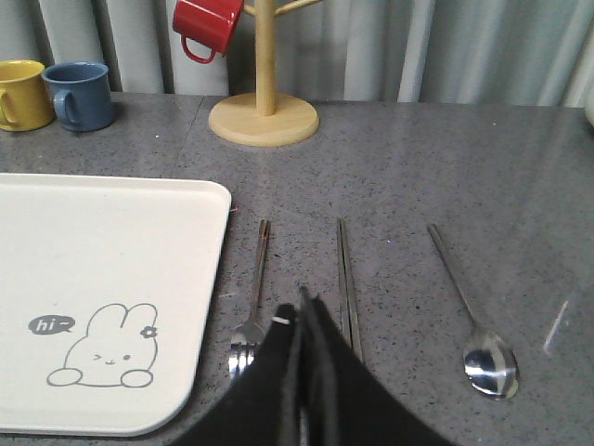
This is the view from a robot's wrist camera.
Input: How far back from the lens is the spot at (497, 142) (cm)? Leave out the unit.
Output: 59.5
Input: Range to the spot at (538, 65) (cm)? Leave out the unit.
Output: 67.2
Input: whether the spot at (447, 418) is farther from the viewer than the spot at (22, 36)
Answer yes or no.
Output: no
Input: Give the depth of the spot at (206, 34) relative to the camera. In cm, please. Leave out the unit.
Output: 53.4
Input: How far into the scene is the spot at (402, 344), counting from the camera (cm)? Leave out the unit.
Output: 33.2
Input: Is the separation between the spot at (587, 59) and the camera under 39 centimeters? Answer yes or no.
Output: no
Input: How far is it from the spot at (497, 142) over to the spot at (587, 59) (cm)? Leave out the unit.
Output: 21.1
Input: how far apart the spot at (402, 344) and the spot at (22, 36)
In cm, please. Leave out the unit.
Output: 66.4
